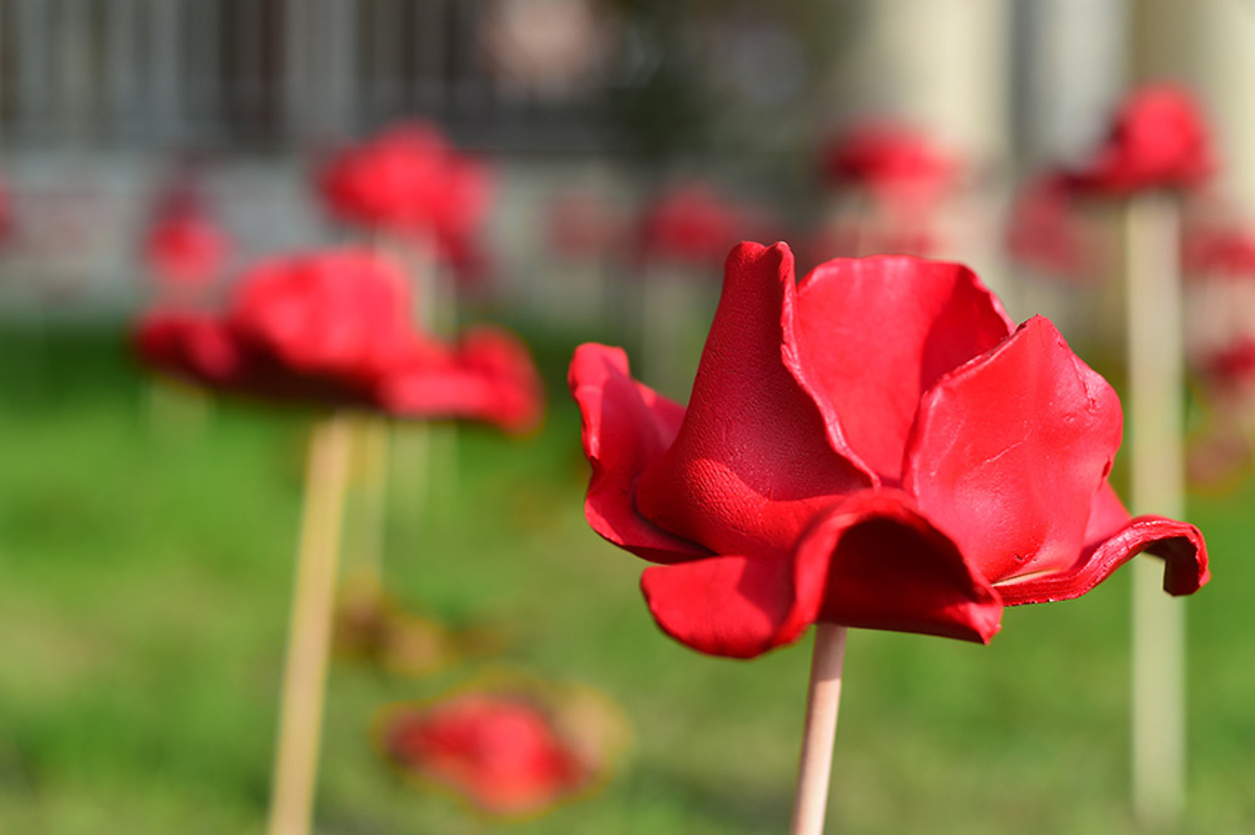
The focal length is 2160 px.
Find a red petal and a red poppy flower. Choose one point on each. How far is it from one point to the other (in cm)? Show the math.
Red petal: at (828, 585), depth ≈ 31.0 cm
Red poppy flower: at (863, 462), depth ≈ 31.4 cm
Offset in the image plane ≈ 1.8 cm
Depth offset = 31.4 − 31.0 = 0.4 cm
Distance = √(offset in the image plane² + depth offset²) = √(1.8² + 0.4²) = 1.8 cm
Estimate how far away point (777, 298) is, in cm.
31.3
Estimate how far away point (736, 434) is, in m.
0.321
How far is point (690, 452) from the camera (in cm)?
32.4
